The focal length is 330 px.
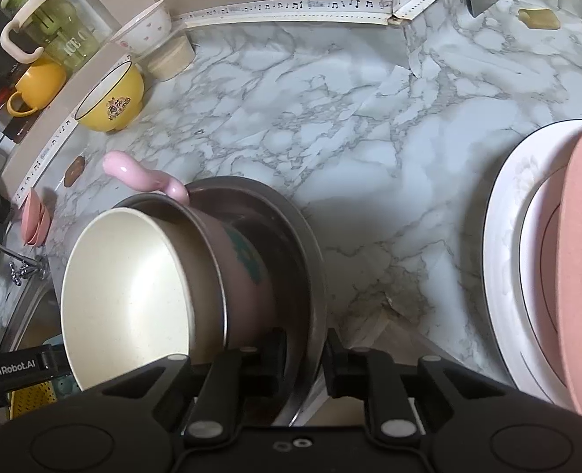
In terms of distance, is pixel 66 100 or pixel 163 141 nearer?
pixel 163 141

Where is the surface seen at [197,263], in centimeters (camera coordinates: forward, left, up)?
(11.8, 3.5, -1.0)

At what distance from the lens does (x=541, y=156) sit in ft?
0.500

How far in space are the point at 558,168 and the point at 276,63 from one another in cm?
32.9

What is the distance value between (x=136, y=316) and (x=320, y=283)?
10.4 cm

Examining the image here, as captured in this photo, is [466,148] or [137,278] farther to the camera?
[466,148]

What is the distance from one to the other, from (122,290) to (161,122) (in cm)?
32.6

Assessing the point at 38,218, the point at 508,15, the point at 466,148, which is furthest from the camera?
the point at 38,218

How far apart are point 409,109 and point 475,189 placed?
0.310 feet

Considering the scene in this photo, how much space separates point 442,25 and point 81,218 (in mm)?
515

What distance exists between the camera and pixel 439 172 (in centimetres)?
20.8

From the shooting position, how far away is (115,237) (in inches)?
6.05

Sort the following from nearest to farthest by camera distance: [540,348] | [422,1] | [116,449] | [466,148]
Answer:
[116,449] < [540,348] < [466,148] < [422,1]

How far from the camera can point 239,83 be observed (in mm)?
373

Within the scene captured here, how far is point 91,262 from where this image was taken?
0.153 m

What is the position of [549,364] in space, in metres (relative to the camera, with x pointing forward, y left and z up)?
(0.108, -0.121, -0.058)

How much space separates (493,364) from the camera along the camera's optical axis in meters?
0.142

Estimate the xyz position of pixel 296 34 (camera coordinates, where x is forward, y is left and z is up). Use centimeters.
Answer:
(32.6, -0.4, 23.4)

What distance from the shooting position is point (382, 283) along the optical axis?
19.1cm

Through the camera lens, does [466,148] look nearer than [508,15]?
Yes

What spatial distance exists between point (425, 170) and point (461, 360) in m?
0.130

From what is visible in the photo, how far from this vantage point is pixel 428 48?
26.5 centimetres

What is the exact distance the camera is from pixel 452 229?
18.7 cm
